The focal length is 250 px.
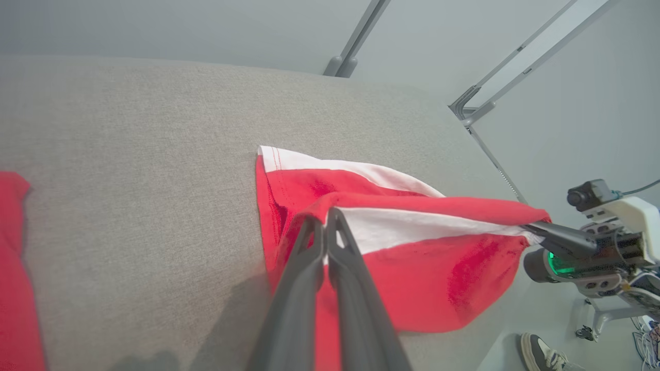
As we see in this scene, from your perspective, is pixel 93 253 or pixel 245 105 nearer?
pixel 93 253

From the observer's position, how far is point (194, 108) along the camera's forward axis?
0.848ft

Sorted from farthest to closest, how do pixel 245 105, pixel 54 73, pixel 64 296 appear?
1. pixel 245 105
2. pixel 54 73
3. pixel 64 296

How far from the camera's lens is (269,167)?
0.26 metres

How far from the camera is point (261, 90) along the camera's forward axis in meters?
0.33

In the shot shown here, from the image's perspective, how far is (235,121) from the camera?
0.911 ft

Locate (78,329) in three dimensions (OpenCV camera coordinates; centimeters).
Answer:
(-15.0, 7.9, 14.1)

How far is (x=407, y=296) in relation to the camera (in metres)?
0.23

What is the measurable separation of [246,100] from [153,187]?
155 millimetres

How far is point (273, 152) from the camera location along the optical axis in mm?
265

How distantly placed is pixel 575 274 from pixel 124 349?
0.40m

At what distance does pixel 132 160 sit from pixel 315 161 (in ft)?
0.54

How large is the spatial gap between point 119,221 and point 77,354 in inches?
3.33

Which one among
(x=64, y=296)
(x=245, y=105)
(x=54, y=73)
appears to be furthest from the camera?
(x=245, y=105)

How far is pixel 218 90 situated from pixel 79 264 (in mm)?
216

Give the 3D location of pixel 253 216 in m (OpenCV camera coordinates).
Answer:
(-0.070, 0.018, 0.233)

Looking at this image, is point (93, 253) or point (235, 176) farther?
point (235, 176)

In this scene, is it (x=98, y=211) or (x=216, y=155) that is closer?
(x=98, y=211)

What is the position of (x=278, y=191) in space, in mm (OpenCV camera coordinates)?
(-50, -6, 245)

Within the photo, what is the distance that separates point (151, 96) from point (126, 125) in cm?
4.5

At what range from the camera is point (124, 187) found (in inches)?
7.47

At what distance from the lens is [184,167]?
0.22 meters

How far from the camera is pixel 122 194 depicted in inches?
7.35
